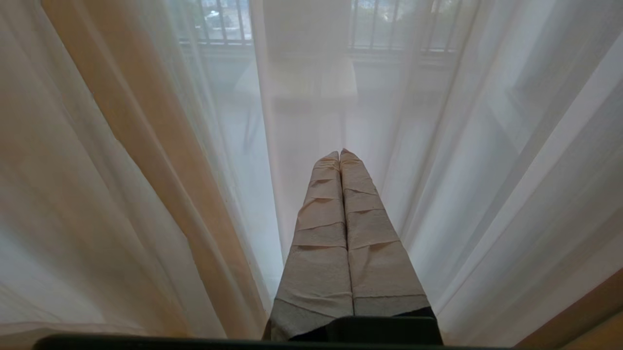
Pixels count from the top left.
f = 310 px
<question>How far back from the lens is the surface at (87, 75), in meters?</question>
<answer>Looks like 0.527 meters.</answer>
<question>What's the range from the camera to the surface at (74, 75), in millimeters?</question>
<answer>525 millimeters, roughly.</answer>
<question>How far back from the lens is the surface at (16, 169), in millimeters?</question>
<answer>524 millimeters or so.</answer>
